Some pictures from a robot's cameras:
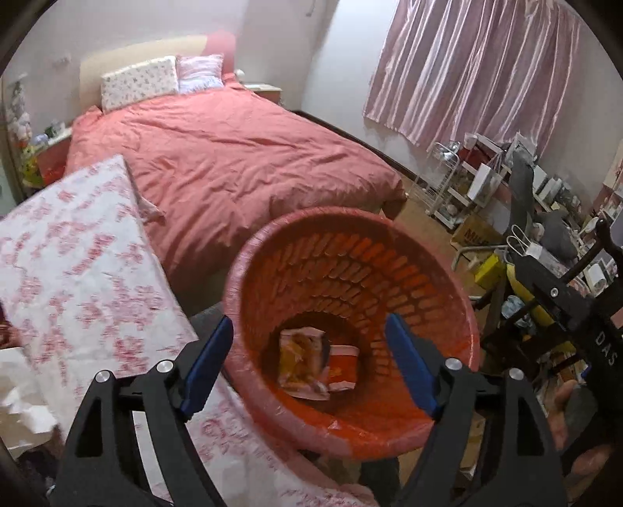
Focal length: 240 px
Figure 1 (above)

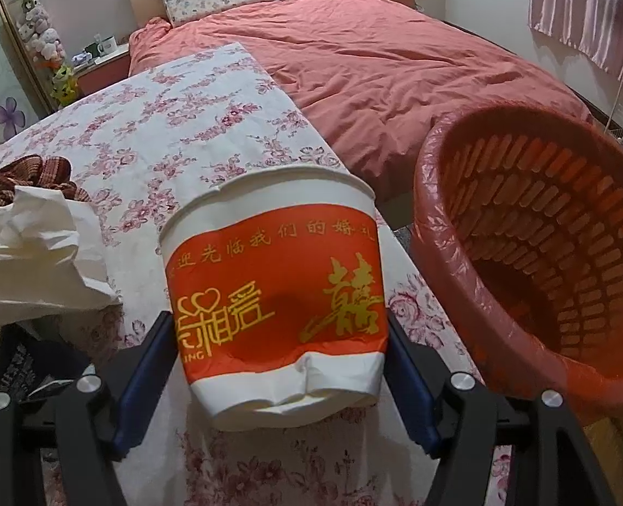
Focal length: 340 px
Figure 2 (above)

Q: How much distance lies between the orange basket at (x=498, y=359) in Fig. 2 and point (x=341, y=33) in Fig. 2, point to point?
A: roughly 1.34 m
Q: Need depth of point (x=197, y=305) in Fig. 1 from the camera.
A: roughly 0.60 m
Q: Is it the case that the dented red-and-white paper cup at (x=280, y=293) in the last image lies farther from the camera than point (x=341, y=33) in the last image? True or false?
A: false
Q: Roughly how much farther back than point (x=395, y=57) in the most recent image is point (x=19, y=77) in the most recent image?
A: roughly 0.40 m
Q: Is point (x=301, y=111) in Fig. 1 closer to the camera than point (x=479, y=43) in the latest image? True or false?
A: false
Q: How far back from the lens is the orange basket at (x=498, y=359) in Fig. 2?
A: roughly 0.14 m
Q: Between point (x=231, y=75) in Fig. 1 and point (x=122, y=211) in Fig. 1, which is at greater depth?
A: point (x=231, y=75) in Fig. 1
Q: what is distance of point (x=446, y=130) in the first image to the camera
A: roughly 1.68 m
